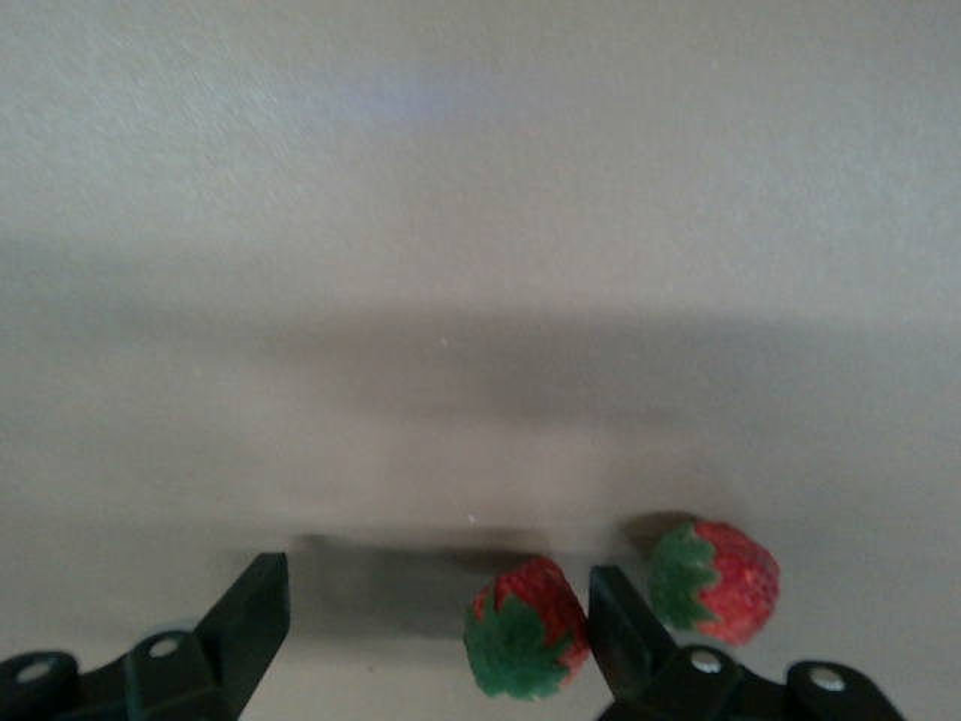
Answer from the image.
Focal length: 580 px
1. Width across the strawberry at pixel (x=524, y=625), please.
It's about 3.1 centimetres across.
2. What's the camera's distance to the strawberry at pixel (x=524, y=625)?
About 14.0 centimetres from the camera.
